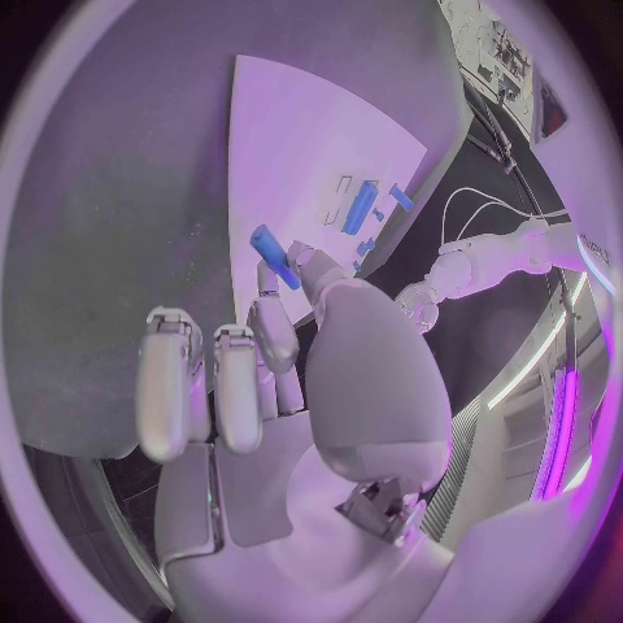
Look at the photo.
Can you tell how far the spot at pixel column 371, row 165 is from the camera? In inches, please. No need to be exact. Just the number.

7

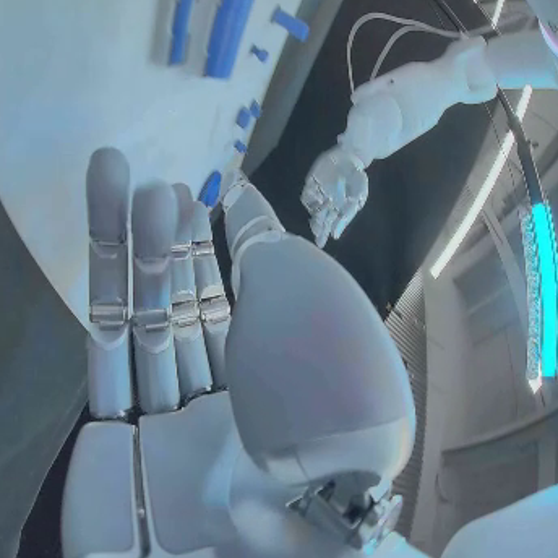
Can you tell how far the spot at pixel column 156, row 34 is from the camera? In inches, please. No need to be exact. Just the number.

3

